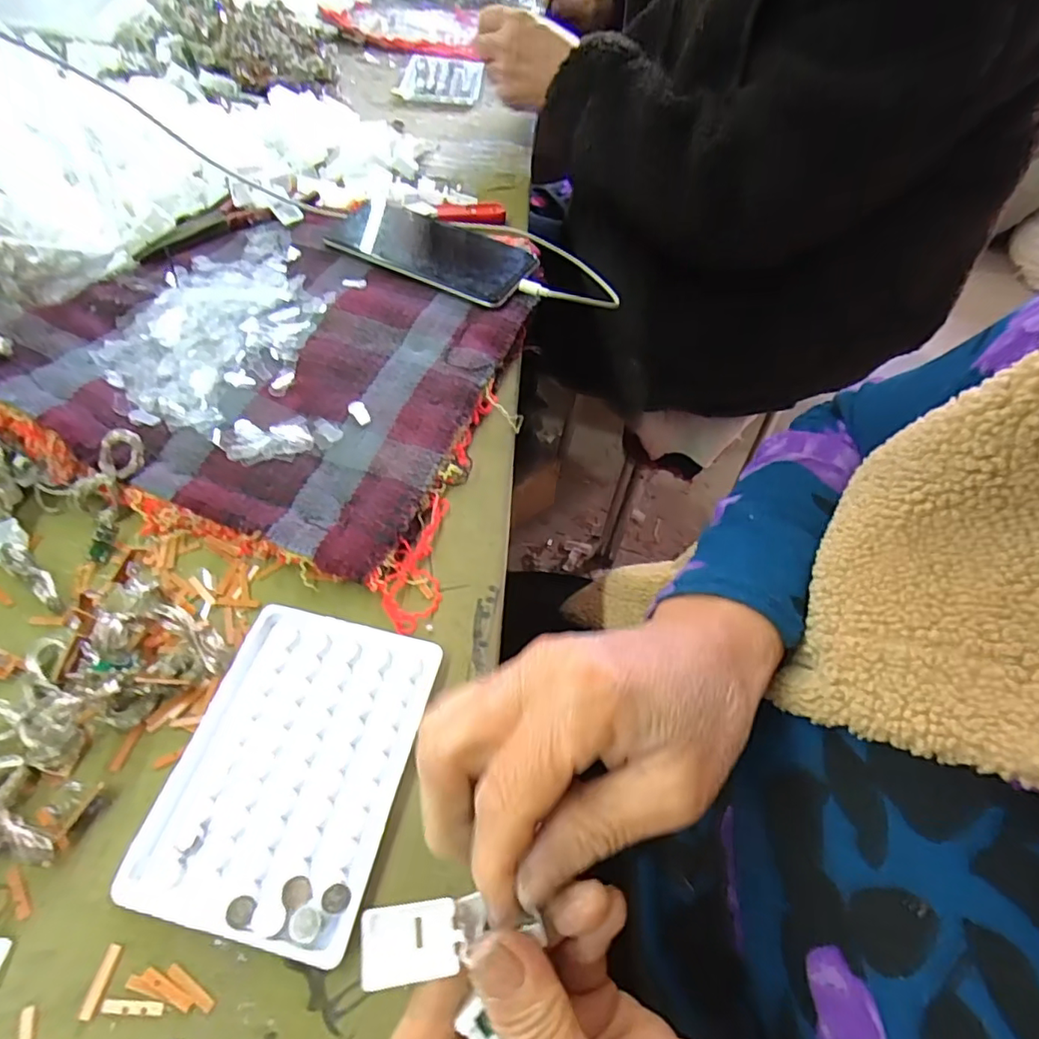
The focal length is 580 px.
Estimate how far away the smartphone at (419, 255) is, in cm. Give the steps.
Edges: (337, 220), (517, 289)
Actual size across the line of sight ~ 15.5 cm
Apparent size = sqrt((517 - 337)**2 + (289 - 220)**2) = 193 px
Distance = focal length * actual size / apparent size = 580 * 15.5 / 193 = 46.6 cm
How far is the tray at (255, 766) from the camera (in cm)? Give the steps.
Edges: (330, 616), (222, 939)
Actual size across the line of sight ~ 15.0 cm
Apparent size = sqrt((330 - 222)**2 + (939 - 616)**2) = 341 px
Distance = focal length * actual size / apparent size = 580 * 15.0 / 341 = 25.5 cm
